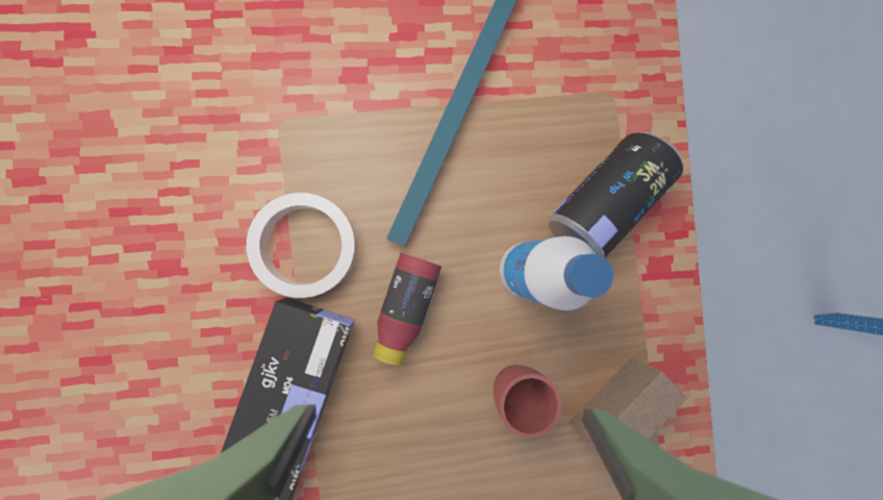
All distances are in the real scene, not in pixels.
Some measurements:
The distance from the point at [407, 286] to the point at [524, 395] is 17.1 centimeters.
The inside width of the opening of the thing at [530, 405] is 5.0 centimeters.
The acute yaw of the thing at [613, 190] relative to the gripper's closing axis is 47 degrees.
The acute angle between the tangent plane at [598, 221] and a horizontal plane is 8 degrees.
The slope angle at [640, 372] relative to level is 90 degrees.
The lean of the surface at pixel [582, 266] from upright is 89 degrees.
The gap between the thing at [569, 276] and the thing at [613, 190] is 1.5 centimeters.
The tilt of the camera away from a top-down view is 5 degrees.
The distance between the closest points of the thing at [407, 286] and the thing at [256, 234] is 4.1 centimeters.
